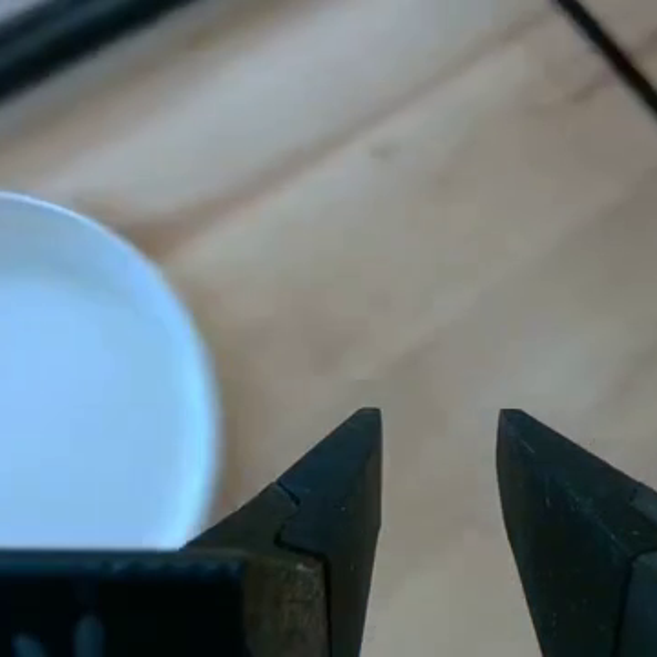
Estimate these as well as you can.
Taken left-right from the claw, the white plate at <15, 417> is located 15 centimetres to the left.
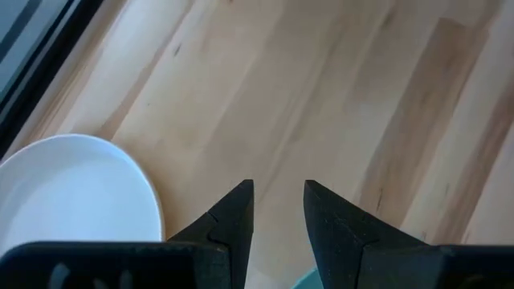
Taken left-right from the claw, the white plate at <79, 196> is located 18 centimetres to the left.
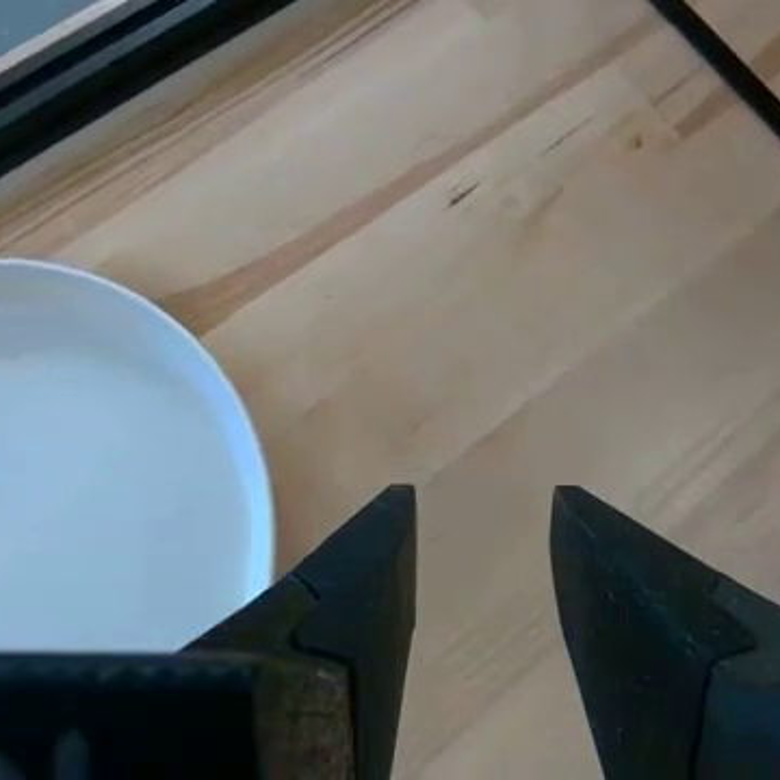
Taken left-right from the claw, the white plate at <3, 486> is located 15 centimetres to the left.
